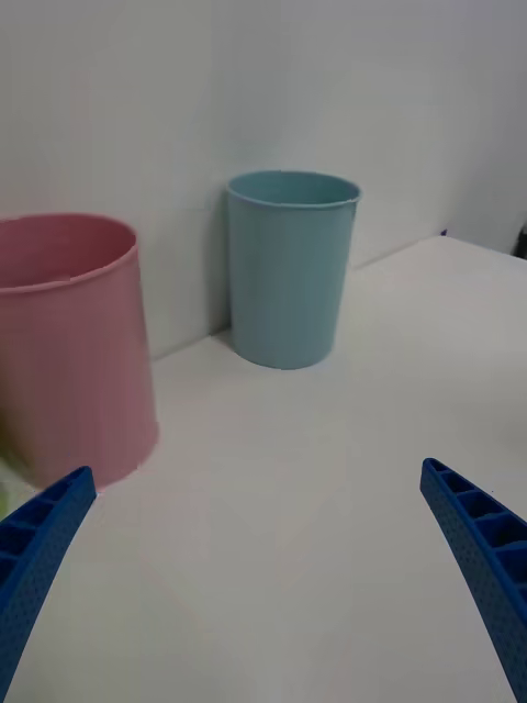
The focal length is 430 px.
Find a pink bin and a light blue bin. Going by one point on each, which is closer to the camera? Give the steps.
Pink bin: at (76, 367), depth ~ 33.6 cm
Light blue bin: at (288, 249), depth ~ 48.1 cm
Depths: 33.6 < 48.1
Answer: pink bin
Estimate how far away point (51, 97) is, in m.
0.37
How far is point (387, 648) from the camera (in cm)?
30.4
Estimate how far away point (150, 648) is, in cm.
30.7
